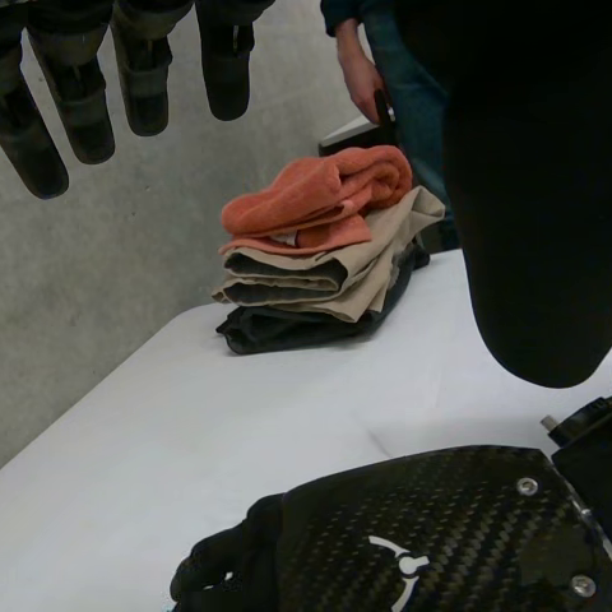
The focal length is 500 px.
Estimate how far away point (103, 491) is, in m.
0.500
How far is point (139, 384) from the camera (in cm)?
72.7
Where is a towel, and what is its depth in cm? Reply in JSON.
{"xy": [316, 196], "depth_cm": 54.7}
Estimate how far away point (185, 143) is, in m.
1.095
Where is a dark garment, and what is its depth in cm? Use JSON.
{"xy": [251, 330], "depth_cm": 62.6}
